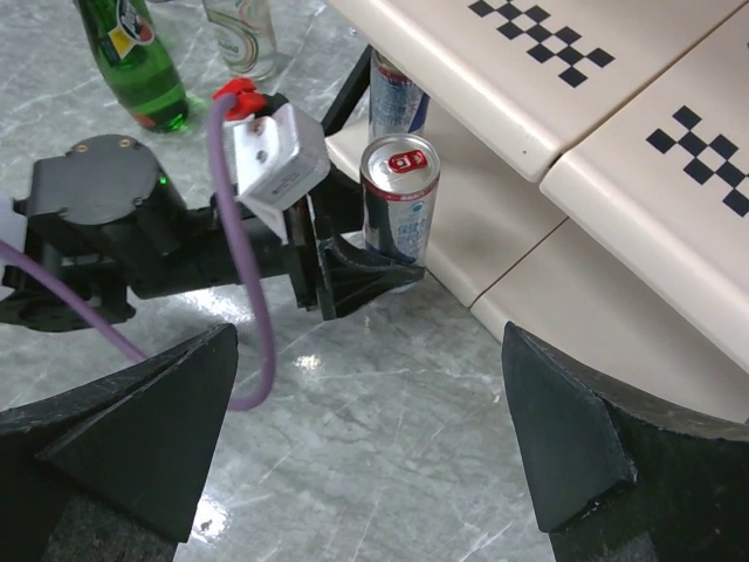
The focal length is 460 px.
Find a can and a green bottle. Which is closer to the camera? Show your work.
Can: at (399, 170), depth ~ 29.2 cm
Green bottle: at (131, 57), depth ~ 42.6 cm
Compare the depths: 29.2 < 42.6
Answer: can
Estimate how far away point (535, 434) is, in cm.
11.4
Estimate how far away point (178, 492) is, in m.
0.108
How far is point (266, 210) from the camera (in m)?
0.253
